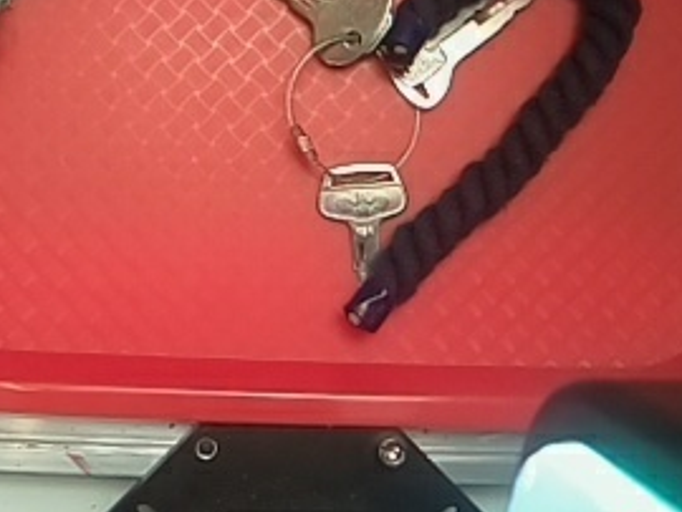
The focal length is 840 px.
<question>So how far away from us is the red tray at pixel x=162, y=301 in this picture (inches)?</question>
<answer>11.3 inches</answer>
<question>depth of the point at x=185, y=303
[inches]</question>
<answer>11.3 inches</answer>
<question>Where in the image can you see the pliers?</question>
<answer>Not in frame</answer>
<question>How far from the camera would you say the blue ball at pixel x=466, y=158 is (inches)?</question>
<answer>Blue ball not found</answer>
